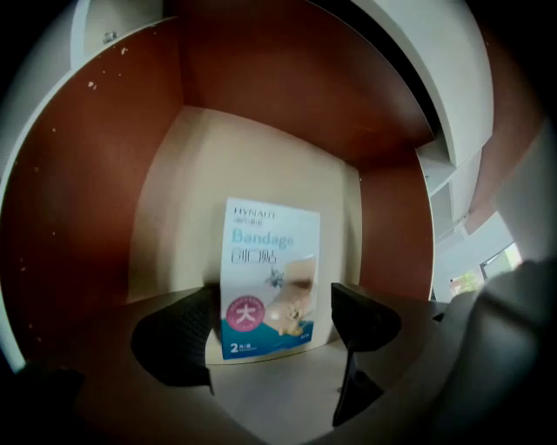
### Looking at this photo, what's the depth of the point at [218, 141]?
106 millimetres.

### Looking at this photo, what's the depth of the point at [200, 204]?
95 millimetres.

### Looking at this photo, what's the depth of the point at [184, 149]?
92 millimetres.

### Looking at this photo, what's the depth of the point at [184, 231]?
88 millimetres.

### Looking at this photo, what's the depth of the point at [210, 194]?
99 millimetres.

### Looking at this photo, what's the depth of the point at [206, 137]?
101 millimetres.

